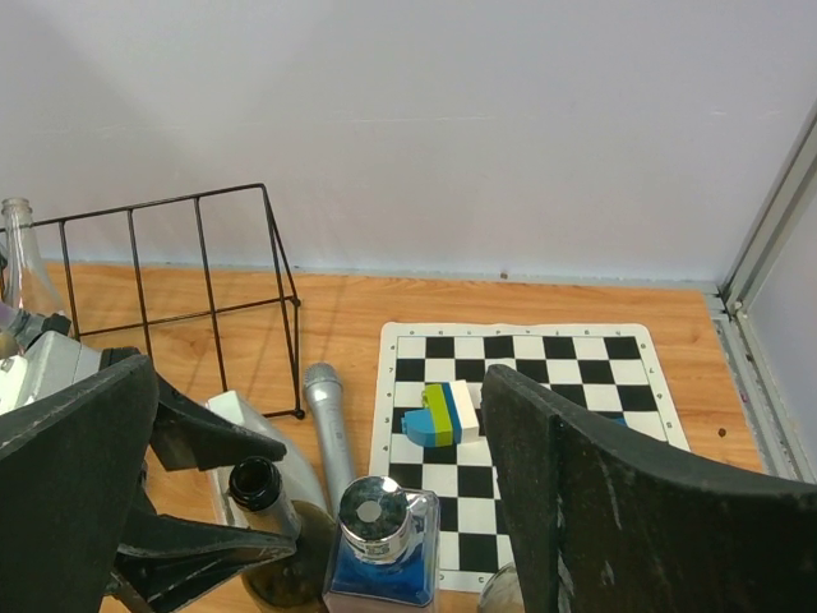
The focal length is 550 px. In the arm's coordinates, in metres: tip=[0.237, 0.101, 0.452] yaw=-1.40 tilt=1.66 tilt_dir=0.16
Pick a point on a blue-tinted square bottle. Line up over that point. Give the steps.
Blue-tinted square bottle: at (382, 565)
Spot straight below the gripper: (372, 582)
Gap right in the picture ≈ 0.005 m
Gap up in the picture ≈ 0.007 m
Picture right, in the arm's axes = (cos(yaw), sin(yaw)) = (cos(-1.40), sin(-1.40)) = (0.170, -0.985)
Picture up, in the arm's axes = (-sin(yaw), cos(yaw)) = (0.985, 0.170)
Move = gap right × picture right + gap up × picture up = 0.005 × (0.170, -0.985) + 0.007 × (0.985, 0.170) = (0.008, -0.004) m
New position = tip + move = (0.237, 0.101) + (0.008, -0.004) = (0.245, 0.097) m
Distance to move = √(0.008² + (-0.004)²) = 0.009 m
Lined up before moving (within 0.02 m)? 0.009 < 0.02, so yes
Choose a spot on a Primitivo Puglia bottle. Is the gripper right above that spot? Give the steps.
Primitivo Puglia bottle: at (285, 581)
Spot straight below the gripper: (372, 582)
Gap right in the picture ≈ -0.062 m
Gap up in the picture ≈ 0.029 m
Picture right, in the arm's axes = (cos(yaw), sin(yaw)) = (cos(-1.40), sin(-1.40)) = (0.170, -0.985)
Picture up, in the arm's axes = (-sin(yaw), cos(yaw)) = (0.985, 0.170)
Move = gap right × picture right + gap up × picture up = -0.062 × (0.170, -0.985) + 0.029 × (0.985, 0.170) = (0.018, 0.066) m
New position = tip + move = (0.237, 0.101) + (0.018, 0.066) = (0.255, 0.167) m
Distance to move = √(0.018² + 0.066²) = 0.068 m
Lined up (within 0.02 m)? 0.068 ≥ 0.02, so no
